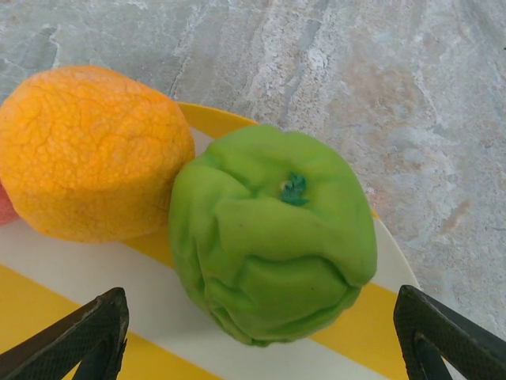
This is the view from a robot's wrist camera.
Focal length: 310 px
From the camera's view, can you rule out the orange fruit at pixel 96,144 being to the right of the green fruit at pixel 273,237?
yes
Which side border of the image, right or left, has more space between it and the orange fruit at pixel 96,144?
right
